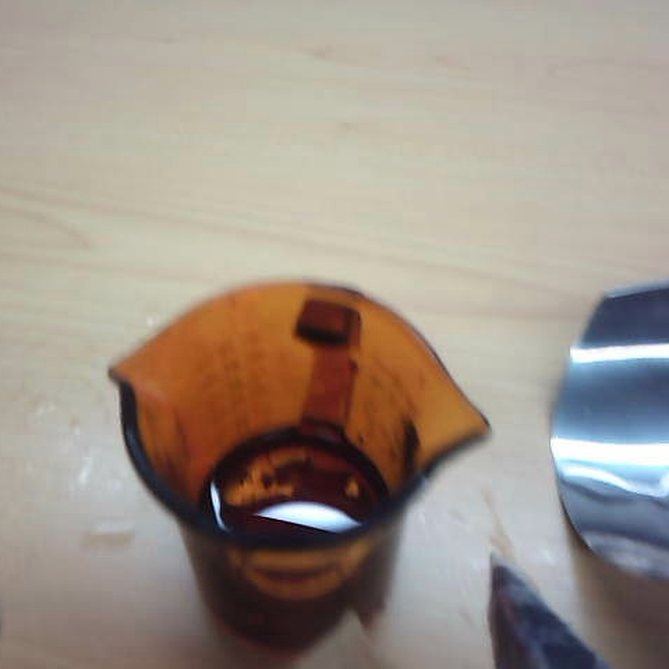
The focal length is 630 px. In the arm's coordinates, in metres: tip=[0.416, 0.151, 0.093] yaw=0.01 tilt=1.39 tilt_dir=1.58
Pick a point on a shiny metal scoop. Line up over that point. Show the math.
Shiny metal scoop: at (646, 414)
Spot straight below the gripper: (240, 579)
Error right in the picture ≈ 0.101 m
Error up in the picture ≈ 0.069 m
Picture right, in the arm's axes = (cos(yaw), sin(yaw)) = (cos(0.01), sin(0.01)) = (1.000, 0.010)
Picture up, in the arm's axes = (-sin(yaw), cos(yaw)) = (-0.010, 1.000)
Move = error right × picture right + error up × picture up = 0.101 × (1.000, 0.010) + 0.069 × (-0.010, 1.000) = (0.100, 0.070) m
New position = tip + move = (0.416, 0.151) + (0.100, 0.070) = (0.516, 0.221) m
Length of the move = √(0.100² + 0.070²) = 0.122 m
Lined up before moving (within 0.02 m)? 0.122 ≥ 0.02, so no
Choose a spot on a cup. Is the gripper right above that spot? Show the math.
Cup: at (289, 414)
Spot straight below the gripper: (240, 579)
Error right in the picture ≈ 0.005 m
Error up in the picture ≈ 0.062 m
Picture right, in the arm's axes = (cos(yaw), sin(yaw)) = (cos(0.01), sin(0.01)) = (1.000, 0.010)
Picture up, in the arm's axes = (-sin(yaw), cos(yaw)) = (-0.010, 1.000)
Move = error right × picture right + error up × picture up = 0.005 × (1.000, 0.010) + 0.062 × (-0.010, 1.000) = (0.004, 0.062) m
New position = tip + move = (0.416, 0.151) + (0.004, 0.062) = (0.420, 0.213) m
Length of the move = √(0.004² + 0.062²) = 0.062 m
Lined up (within 0.02 m)? 0.062 ≥ 0.02, so no
